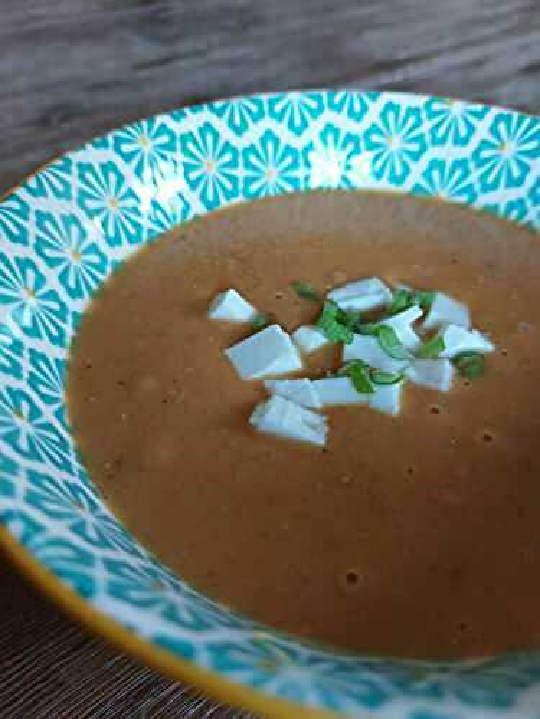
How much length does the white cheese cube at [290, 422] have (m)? It measures roughly 0.020 metres.
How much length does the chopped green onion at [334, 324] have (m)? It measures roughly 0.014 metres.
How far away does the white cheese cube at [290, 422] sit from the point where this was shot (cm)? Looks like 33.0 centimetres.
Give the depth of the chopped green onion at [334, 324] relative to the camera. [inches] It's roughly 14.1 inches from the lens.
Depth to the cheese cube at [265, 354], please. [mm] Roughly 349 millimetres.
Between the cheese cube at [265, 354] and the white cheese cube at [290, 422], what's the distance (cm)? 2.7 centimetres
